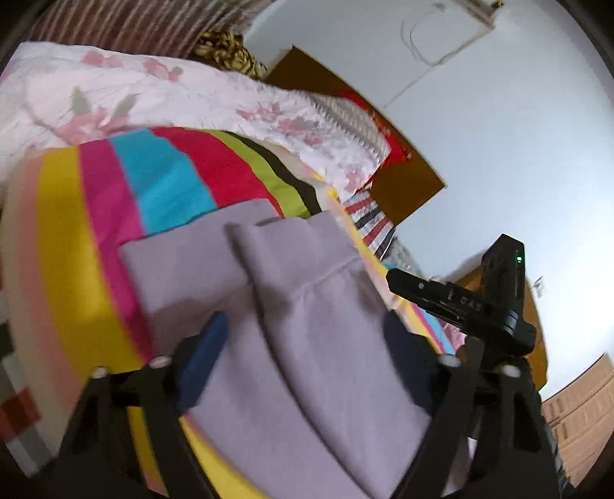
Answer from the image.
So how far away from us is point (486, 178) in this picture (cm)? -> approximately 118.2 cm
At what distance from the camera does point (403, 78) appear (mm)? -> approximately 1173 mm
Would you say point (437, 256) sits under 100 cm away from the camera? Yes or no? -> no
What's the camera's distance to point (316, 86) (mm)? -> approximately 1377 mm
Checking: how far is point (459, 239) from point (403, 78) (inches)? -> approximately 45.6 in
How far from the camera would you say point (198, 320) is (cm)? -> approximately 12.1 cm
